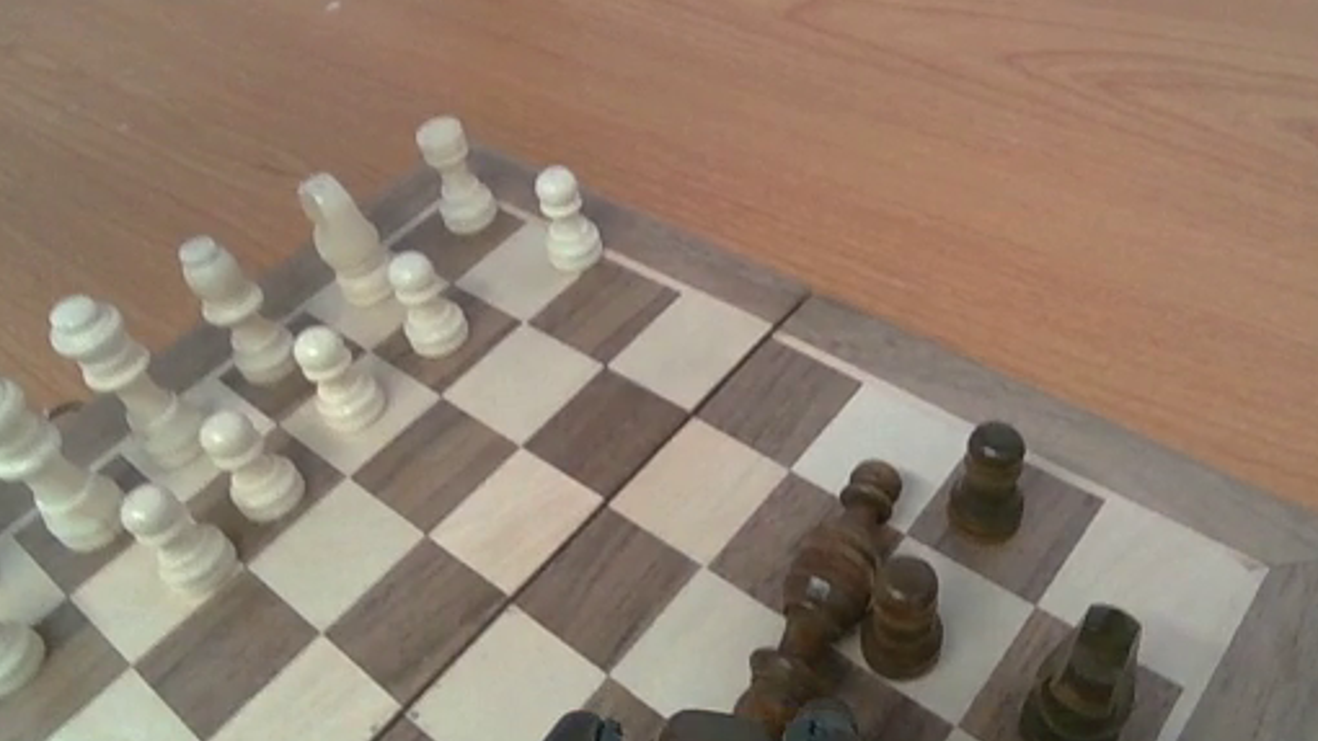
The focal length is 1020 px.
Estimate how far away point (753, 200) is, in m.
0.33
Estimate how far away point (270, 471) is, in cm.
23.4
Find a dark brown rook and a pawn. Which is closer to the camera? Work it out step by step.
Dark brown rook: at (1081, 703), depth ~ 15.8 cm
Pawn: at (264, 481), depth ~ 23.3 cm
Depths: 15.8 < 23.3
Closer: dark brown rook
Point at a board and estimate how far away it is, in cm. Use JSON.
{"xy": [569, 515], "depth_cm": 22.8}
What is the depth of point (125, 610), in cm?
22.7
